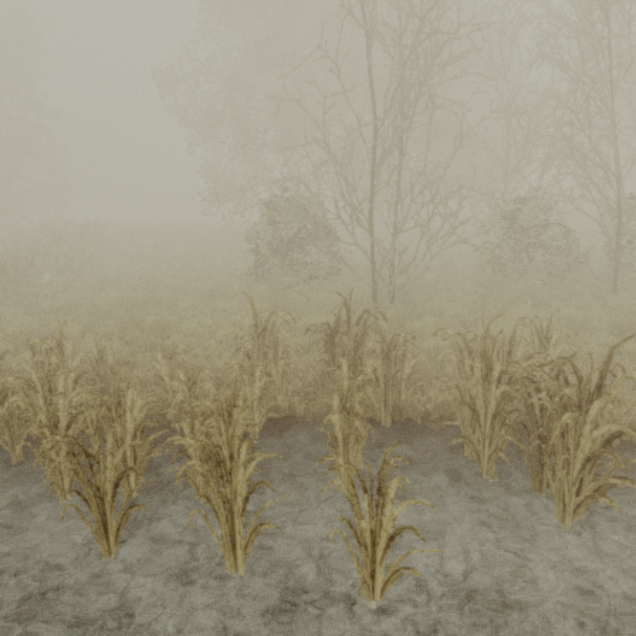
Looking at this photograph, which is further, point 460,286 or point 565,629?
point 460,286

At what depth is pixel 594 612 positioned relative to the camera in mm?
4321

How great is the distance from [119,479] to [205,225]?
98.9ft

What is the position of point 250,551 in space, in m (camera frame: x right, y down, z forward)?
(-0.72, 2.37, 4.82)

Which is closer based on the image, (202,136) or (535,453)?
(535,453)

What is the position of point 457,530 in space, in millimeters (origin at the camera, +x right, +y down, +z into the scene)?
(1433, 2198, 5139)

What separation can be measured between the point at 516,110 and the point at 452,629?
1492 cm

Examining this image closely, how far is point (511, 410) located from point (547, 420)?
0.54 metres

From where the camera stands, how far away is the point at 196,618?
414 centimetres

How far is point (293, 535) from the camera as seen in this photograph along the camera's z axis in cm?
503

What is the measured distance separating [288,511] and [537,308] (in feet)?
28.3

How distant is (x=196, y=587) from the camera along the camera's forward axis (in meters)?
4.42

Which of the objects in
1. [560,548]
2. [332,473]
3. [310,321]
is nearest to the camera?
[560,548]

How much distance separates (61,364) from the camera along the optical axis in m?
6.29

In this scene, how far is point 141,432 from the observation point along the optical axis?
5600mm

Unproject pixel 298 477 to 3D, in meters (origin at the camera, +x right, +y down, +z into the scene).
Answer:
(-0.27, 1.98, 5.89)

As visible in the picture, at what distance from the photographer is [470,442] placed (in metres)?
5.78

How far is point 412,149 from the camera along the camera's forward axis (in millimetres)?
22176

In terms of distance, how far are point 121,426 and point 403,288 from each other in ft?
28.5

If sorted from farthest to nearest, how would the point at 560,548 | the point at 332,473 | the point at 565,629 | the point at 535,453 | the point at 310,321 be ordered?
the point at 310,321, the point at 332,473, the point at 535,453, the point at 560,548, the point at 565,629

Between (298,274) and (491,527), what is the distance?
10.6 metres

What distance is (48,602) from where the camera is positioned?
421cm
